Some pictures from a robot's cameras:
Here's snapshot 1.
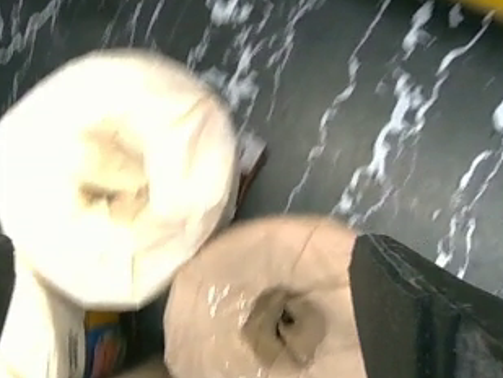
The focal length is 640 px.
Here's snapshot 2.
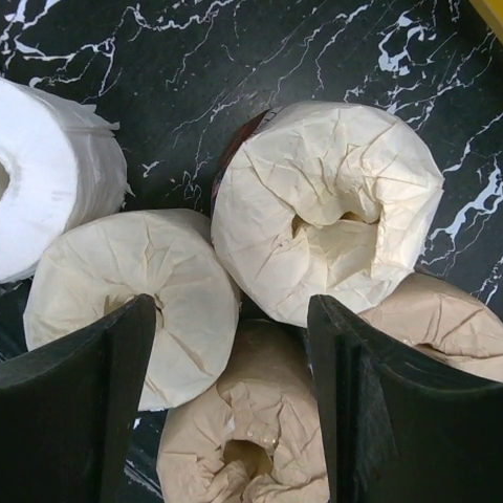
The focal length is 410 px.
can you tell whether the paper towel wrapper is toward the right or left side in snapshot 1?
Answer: Left
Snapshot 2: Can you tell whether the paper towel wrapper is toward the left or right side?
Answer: Right
